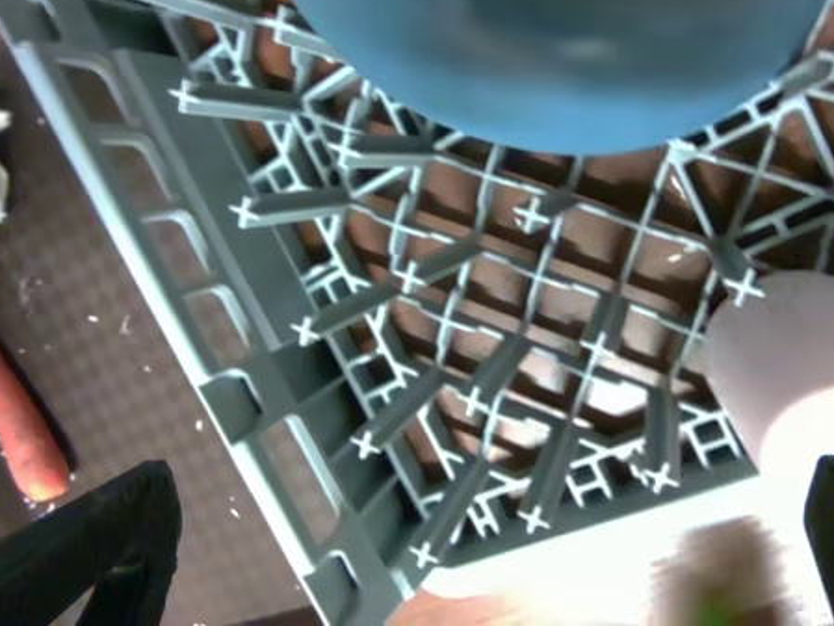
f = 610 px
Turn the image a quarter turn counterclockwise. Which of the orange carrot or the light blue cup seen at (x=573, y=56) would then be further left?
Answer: the light blue cup
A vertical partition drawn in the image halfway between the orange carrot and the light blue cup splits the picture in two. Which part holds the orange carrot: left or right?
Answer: left
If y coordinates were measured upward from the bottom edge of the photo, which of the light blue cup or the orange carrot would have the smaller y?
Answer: the orange carrot
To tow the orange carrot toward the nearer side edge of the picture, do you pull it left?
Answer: yes
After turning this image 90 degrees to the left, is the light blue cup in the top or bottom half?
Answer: top
